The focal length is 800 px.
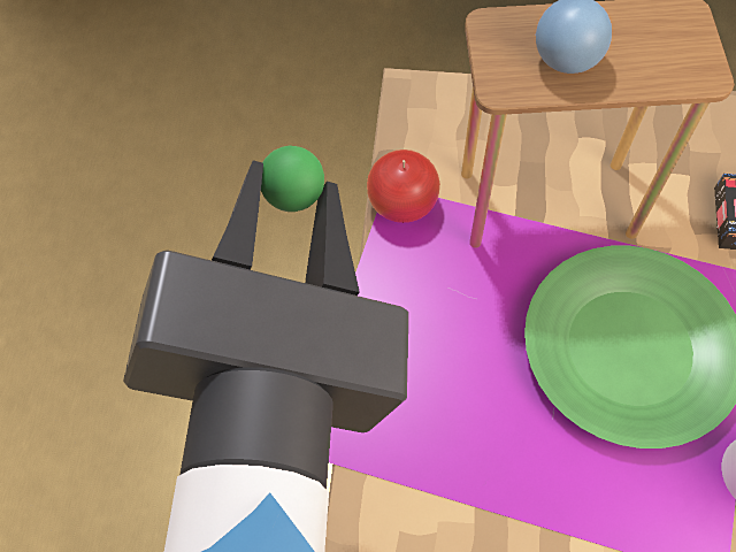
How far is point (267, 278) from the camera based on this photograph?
41.1 cm

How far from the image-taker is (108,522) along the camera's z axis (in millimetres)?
1584

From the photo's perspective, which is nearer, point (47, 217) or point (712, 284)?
point (712, 284)

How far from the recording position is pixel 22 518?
1.592 metres

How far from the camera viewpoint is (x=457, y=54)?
2.096 metres

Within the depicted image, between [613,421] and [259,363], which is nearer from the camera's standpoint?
[259,363]

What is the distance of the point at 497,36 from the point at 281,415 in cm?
41.1

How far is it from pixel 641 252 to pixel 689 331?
90 millimetres

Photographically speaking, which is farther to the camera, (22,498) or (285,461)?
(22,498)

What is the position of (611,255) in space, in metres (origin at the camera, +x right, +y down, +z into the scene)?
(0.243, -0.020, 0.803)

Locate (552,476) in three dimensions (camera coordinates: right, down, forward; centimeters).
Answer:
(16.6, 18.0, 72.3)

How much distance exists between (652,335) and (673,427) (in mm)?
94

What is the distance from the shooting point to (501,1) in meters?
2.175

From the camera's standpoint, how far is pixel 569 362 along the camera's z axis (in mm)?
765

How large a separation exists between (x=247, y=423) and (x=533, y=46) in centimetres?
42.3

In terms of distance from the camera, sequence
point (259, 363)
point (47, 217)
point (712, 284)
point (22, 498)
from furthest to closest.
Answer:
point (47, 217) > point (22, 498) > point (712, 284) > point (259, 363)

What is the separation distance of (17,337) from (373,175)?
1258 mm

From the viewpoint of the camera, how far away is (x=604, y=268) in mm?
801

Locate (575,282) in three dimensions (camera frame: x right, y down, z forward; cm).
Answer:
(20.5, 0.6, 79.6)

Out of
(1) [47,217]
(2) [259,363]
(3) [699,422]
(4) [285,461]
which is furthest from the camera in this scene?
(1) [47,217]

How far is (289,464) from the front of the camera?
1.190ft

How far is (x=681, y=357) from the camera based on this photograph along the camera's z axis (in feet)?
2.514

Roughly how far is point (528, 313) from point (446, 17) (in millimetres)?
1561
